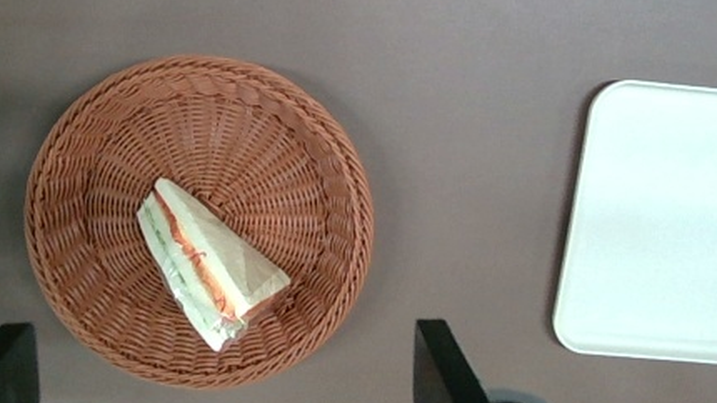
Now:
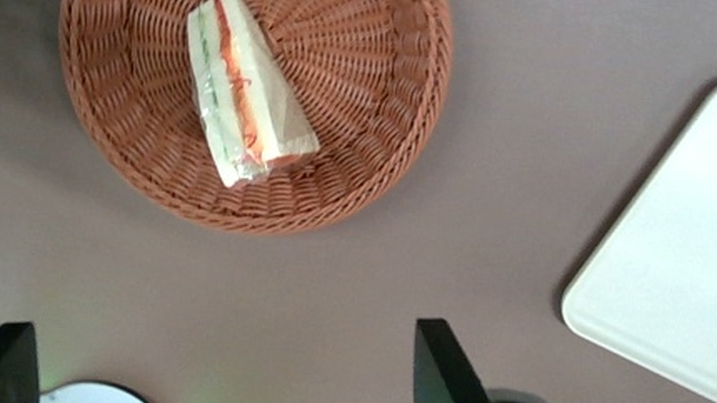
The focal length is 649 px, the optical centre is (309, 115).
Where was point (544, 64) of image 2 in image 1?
[446, 137]
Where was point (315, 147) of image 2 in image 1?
[286, 282]
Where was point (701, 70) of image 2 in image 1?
[574, 92]
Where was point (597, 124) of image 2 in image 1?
[512, 167]
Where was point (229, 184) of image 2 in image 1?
[217, 348]
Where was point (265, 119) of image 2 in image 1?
[228, 280]
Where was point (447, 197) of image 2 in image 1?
[417, 278]
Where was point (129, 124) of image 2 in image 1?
[120, 324]
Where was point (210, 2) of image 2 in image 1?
[151, 196]
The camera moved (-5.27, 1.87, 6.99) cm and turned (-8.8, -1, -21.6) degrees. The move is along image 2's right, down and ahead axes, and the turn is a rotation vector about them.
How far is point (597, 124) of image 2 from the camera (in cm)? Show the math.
Match in image 1: (512, 167)
Lens distortion: small
Without the rotation = (512, 167) rotated by (8.8, 1, 21.6) degrees = (507, 142)
Disparity in x = 507 - 597 = -90 px
Pixels from centre = 507 - 309 = 198 px
Depth = (focal length * move right - pixels from centre * move ahead) / disparity = (649 * (-5.27) - 198 * 6.99) / (-90) = (-3420.23 - 1384.02) / (-90) = -4804.25 / (-90) = 53.4 cm
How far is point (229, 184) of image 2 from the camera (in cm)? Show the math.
Match in image 1: (217, 348)
Lens distortion: small
Without the rotation = (217, 348) rotated by (8.8, 1, 21.6) degrees = (173, 197)
Disparity in x = 173 - 229 = -56 px
Pixels from centre = 173 - 309 = -136 px
Depth = (focal length * move right - pixels from centre * move ahead) / disparity = (649 * (-5.27) - (-136) * 6.99) / (-56) = (-3420.23 - (-950.64)) / (-56) = -2469.59 / (-56) = 44.1 cm
